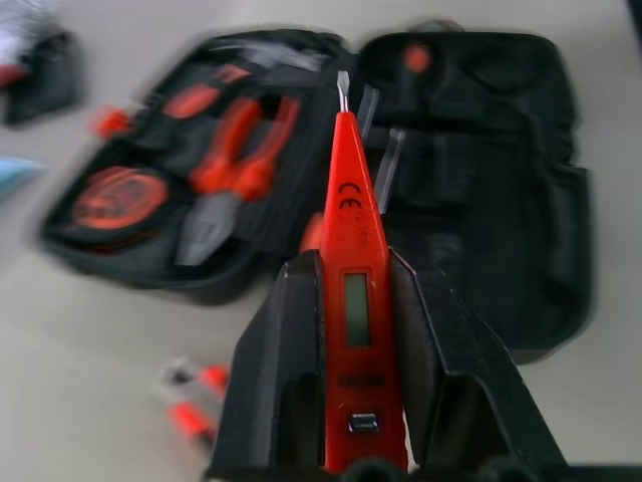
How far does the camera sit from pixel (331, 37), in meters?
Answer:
0.31
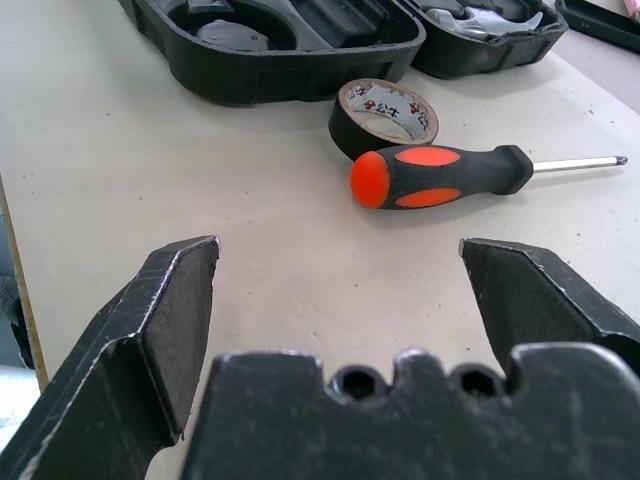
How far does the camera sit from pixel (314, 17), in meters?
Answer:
0.23
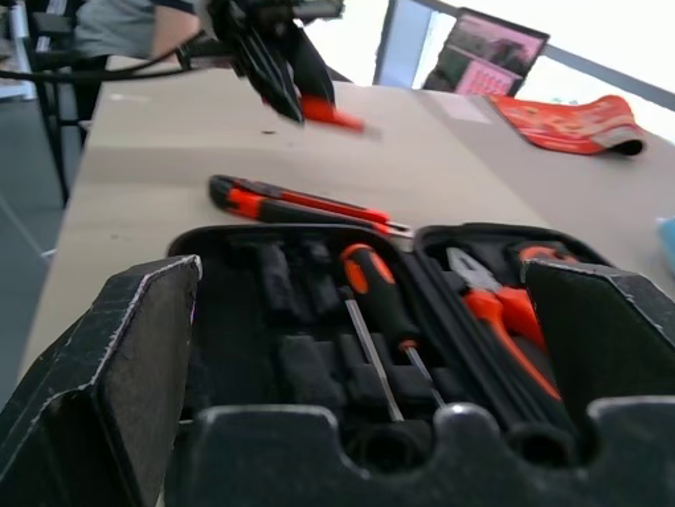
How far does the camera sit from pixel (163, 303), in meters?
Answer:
0.08
